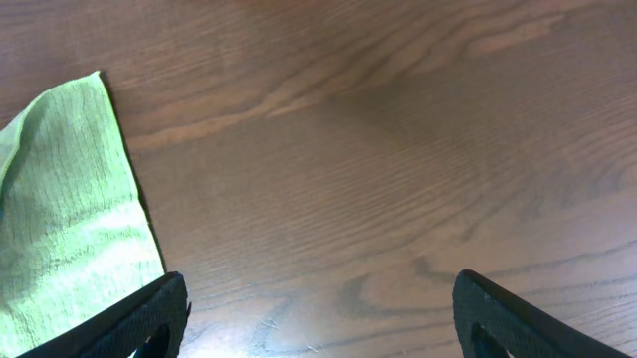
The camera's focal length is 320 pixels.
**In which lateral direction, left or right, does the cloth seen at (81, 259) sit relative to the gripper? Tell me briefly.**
I'd say left.

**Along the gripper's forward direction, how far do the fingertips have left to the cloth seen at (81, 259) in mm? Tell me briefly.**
It's 179 millimeters.

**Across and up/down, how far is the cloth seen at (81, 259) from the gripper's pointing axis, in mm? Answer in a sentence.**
It's 231 millimeters left and 132 millimeters down in the gripper's frame.

